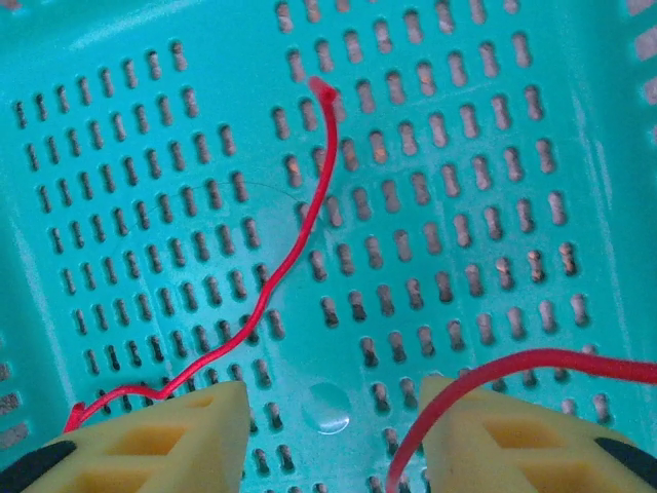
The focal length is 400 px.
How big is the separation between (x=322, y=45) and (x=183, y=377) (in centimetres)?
11.6

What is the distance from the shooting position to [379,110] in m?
0.12

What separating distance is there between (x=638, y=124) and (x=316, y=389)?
119 millimetres

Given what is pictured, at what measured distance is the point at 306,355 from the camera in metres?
0.13

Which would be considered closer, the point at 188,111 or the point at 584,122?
the point at 584,122

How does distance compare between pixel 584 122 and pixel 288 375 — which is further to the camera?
pixel 288 375

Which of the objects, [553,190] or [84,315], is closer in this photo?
[553,190]

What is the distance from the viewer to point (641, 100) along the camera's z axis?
10.3 cm

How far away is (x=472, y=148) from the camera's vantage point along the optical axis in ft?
0.38

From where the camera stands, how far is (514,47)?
11.2cm

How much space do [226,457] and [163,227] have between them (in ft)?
0.26

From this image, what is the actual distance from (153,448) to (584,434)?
0.07 meters

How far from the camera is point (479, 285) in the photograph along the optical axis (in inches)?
4.75

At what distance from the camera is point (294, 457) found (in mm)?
134

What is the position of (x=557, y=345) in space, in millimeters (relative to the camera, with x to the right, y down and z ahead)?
(67, 29, 117)

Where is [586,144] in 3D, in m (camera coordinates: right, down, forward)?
(0.071, -0.029, 0.111)

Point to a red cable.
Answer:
(302, 238)

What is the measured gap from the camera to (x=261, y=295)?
12.9 centimetres
